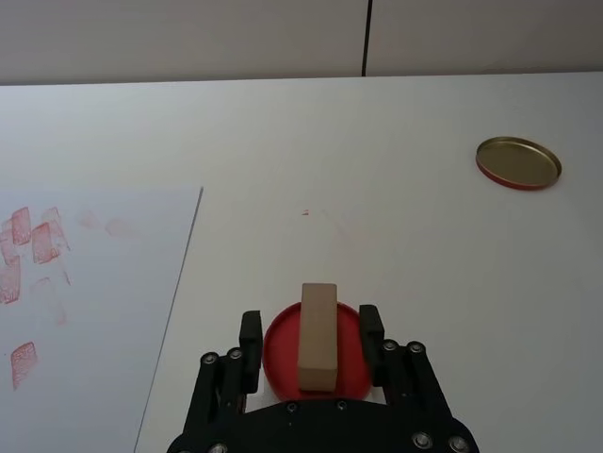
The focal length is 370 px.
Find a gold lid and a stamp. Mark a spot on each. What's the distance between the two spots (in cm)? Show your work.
Gold lid: at (517, 161), depth ≈ 32.4 cm
Stamp: at (318, 334), depth ≈ 16.8 cm
Difference across the image ≈ 21.1 cm
Depth difference = 32.4 - 16.8 = 15.6 cm
Total distance = √(difference across the image² + depth difference²) = √(21.1² + 15.6²) = 26.2 cm
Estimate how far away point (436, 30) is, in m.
0.404
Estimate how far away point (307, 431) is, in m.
0.108
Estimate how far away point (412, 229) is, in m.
0.284
